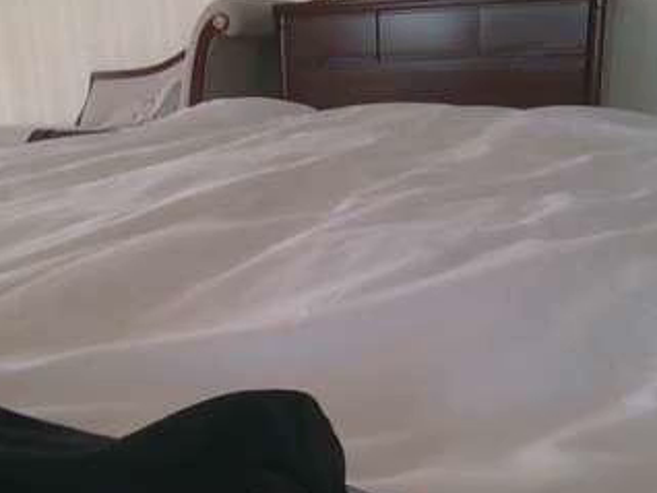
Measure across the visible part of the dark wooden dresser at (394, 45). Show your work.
True size ≈ 110.3 cm
Edge pixels: (282, 47), (602, 44)
Apparent size = sqrt((602 - 282)^2 + (47 - 44)^2) = 320 px
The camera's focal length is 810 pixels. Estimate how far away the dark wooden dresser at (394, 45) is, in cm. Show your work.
Depth = focal length * true size / apparent size = 810 * 110.3 / 320 = 279.2 cm
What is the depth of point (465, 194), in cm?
66.0
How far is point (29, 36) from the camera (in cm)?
392.6
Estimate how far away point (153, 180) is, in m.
0.755
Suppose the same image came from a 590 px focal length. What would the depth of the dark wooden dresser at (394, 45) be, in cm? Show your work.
Depth = focal length * true size / apparent size = 590 * 110.3 / 320 = 203.4 cm
